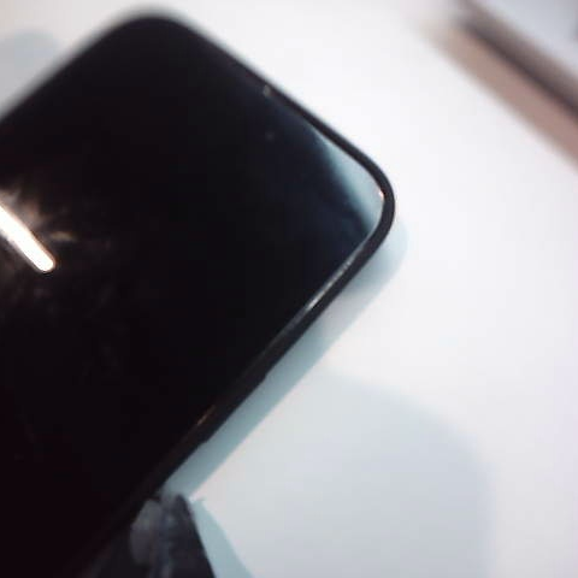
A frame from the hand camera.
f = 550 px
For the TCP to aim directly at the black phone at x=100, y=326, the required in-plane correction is 1.6 centimeters left and 1.3 centimeters up.
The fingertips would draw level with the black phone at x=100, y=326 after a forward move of 3.4 centimeters.
